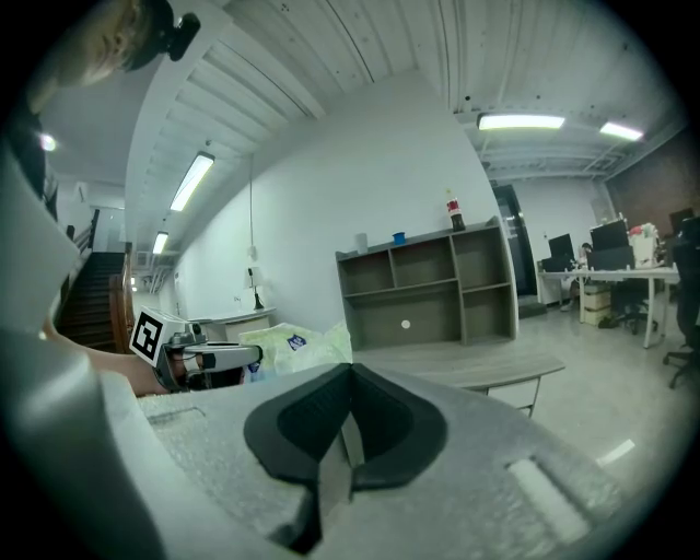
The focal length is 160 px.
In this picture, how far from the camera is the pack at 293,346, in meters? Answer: The camera is 0.198 m from the pack at 293,346.
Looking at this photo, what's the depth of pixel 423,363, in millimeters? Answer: The camera is 653 mm from pixel 423,363.
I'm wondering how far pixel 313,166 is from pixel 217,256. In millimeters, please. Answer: Somewhere around 1757 mm.
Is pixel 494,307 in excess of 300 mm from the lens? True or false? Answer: true
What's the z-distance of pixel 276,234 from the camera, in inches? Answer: 53.3 in.
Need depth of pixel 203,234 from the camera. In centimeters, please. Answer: Close to 210.3 cm.
